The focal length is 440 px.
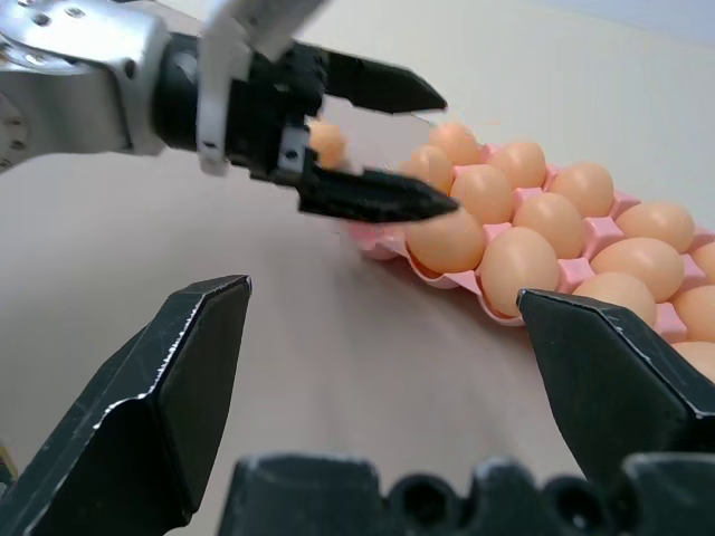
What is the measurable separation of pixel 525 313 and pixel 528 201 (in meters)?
0.185

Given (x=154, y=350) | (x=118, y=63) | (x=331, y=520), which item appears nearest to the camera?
(x=331, y=520)

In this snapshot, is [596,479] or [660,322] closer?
[596,479]

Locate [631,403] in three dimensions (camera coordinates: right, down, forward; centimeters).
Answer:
(4.3, 2.1, 6.7)

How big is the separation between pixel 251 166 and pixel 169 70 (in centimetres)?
5.2

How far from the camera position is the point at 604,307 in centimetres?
7.7

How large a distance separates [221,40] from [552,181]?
9.22 inches

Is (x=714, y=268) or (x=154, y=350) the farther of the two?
(x=714, y=268)

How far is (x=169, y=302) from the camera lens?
0.244 feet

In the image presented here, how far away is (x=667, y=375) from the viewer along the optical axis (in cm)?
6.2

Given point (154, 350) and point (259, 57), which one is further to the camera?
point (259, 57)

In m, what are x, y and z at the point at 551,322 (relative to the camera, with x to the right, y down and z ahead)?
(0.041, 0.011, 0.090)

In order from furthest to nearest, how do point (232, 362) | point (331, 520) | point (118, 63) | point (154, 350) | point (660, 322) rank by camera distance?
point (660, 322) > point (118, 63) > point (232, 362) > point (154, 350) > point (331, 520)

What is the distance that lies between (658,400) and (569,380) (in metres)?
0.022

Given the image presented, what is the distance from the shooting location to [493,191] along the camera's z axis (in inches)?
11.00

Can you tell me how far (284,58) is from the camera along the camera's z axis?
193 millimetres

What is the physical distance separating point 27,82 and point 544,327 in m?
0.193

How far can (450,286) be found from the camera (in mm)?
258

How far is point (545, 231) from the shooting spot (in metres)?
0.254

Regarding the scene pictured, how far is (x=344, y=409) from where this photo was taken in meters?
0.226

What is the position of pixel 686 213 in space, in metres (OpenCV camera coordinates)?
(0.201, -0.032, 0.262)

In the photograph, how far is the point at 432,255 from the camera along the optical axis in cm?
25.5

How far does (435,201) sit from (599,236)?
0.115m
